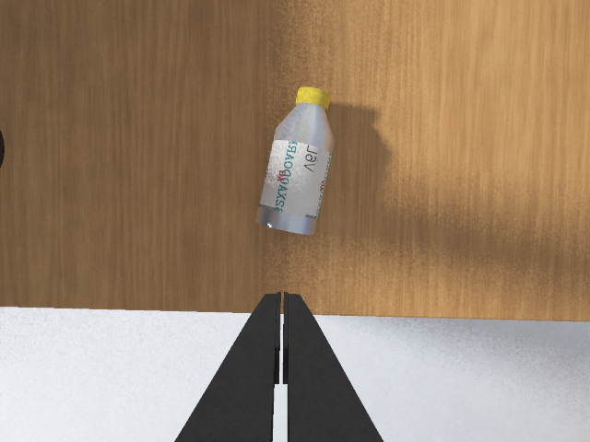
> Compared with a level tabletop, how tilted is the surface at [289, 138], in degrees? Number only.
24
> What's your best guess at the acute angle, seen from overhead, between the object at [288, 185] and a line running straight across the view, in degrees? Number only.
78
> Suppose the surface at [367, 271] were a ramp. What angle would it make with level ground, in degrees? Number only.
0
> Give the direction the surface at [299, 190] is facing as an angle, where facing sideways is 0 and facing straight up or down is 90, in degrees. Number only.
77
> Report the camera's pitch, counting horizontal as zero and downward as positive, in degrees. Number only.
87
